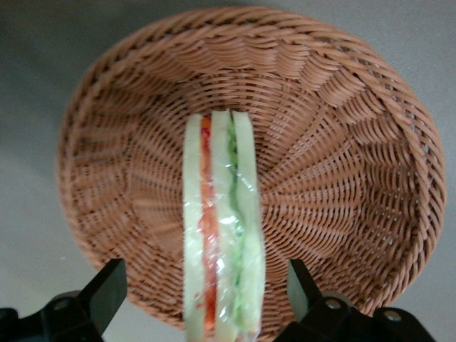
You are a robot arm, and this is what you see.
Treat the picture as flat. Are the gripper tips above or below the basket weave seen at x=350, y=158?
below
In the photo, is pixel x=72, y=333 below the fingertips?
yes
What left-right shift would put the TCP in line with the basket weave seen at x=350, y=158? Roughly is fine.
right: 11 cm
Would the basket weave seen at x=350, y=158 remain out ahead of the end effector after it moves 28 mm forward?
yes
